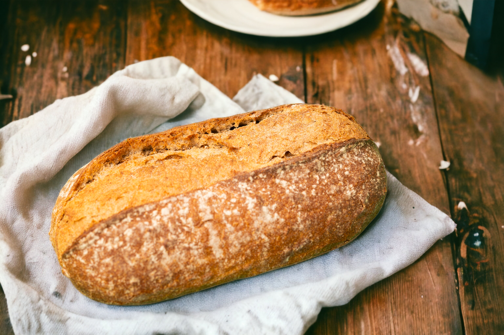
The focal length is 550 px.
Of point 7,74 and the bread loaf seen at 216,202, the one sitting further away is point 7,74.
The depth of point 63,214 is 43.7 cm.
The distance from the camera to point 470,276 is 50.2 cm.
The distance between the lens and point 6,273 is 43.8 cm.
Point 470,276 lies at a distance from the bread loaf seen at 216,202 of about 24.8 cm.
